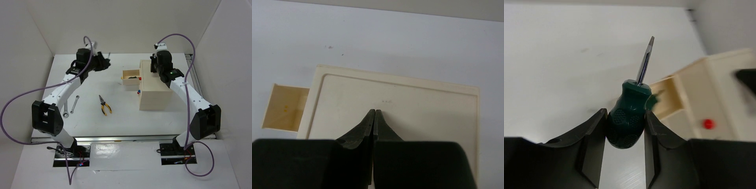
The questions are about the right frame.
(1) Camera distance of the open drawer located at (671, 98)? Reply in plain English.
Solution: Maybe 34.9 centimetres.
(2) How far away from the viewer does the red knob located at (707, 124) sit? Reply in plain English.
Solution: About 27.8 centimetres from the camera.
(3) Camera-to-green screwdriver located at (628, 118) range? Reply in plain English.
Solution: Roughly 12.8 centimetres.
